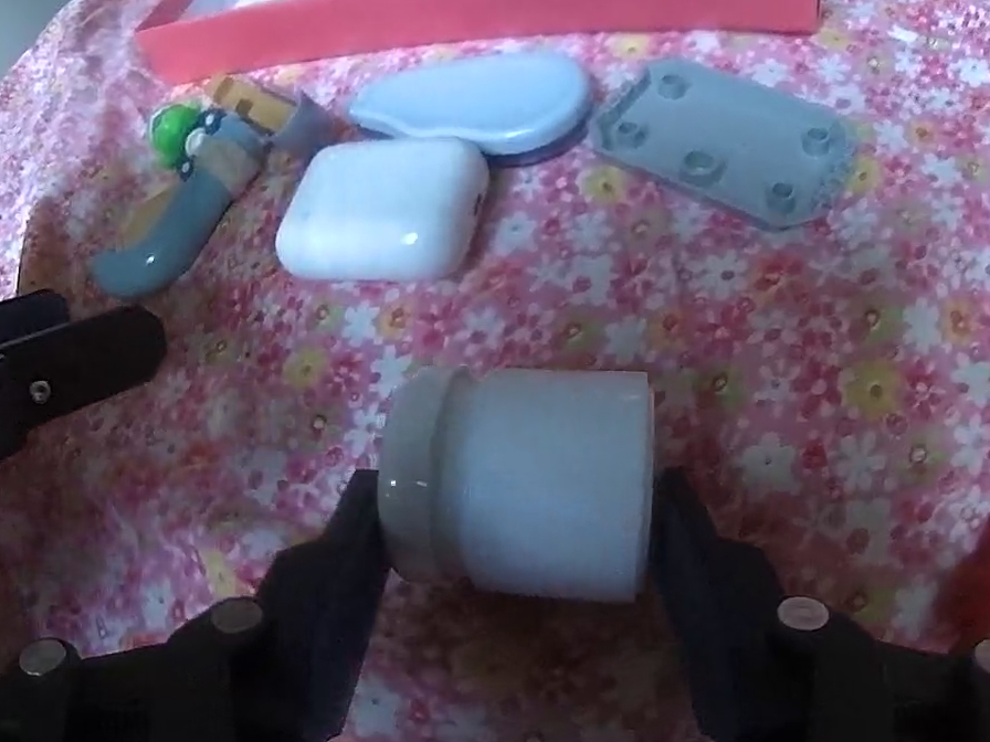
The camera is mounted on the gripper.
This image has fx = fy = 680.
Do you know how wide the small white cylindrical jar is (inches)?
1.7

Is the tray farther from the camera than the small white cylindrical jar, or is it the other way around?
tray

